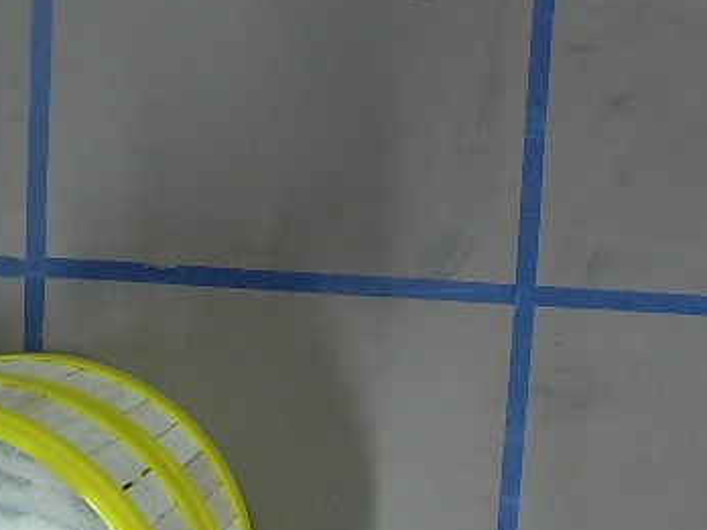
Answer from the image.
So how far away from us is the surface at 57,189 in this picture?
0.482 m
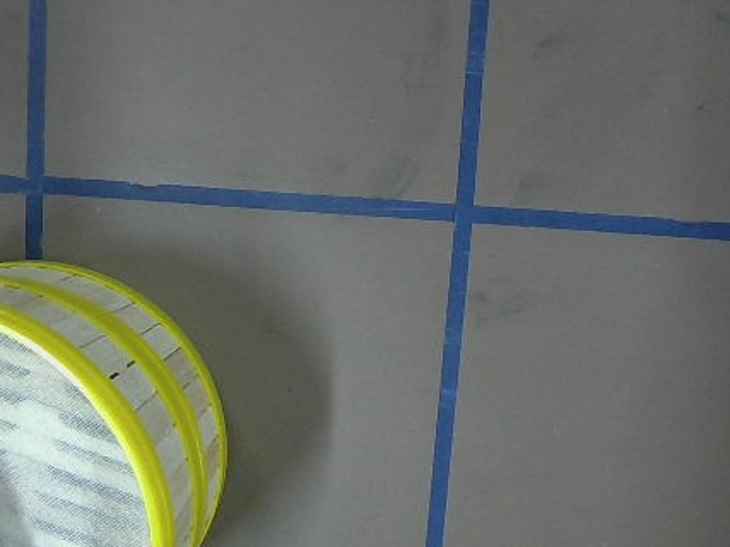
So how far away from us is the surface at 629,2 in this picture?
0.421 m
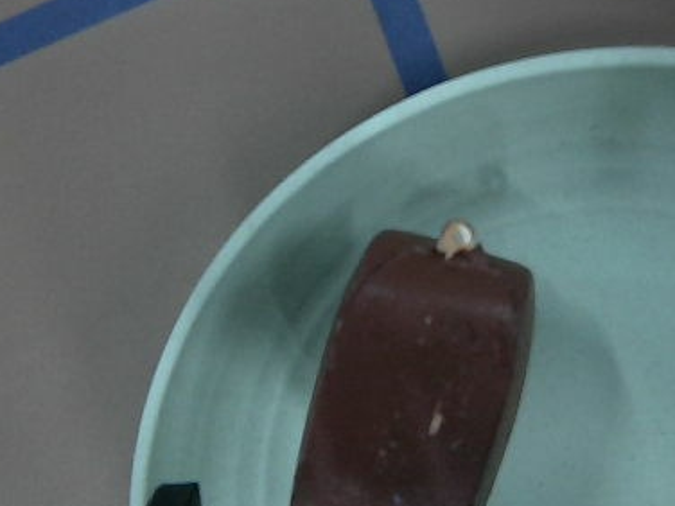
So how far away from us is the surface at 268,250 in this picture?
0.172 m
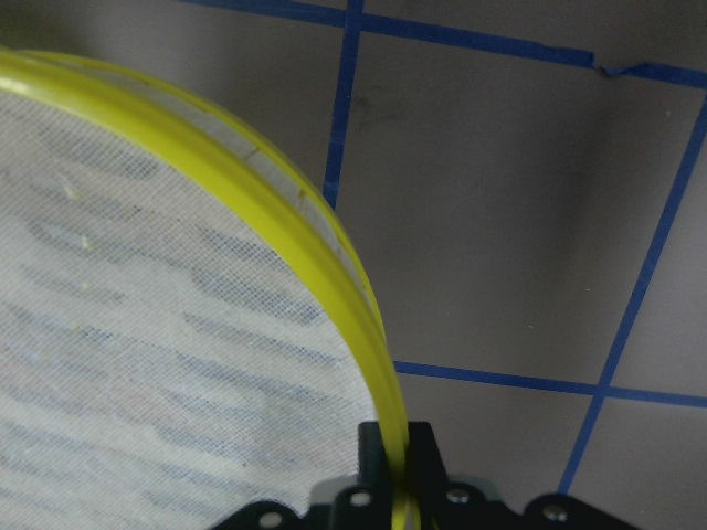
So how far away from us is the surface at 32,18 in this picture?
0.306 m
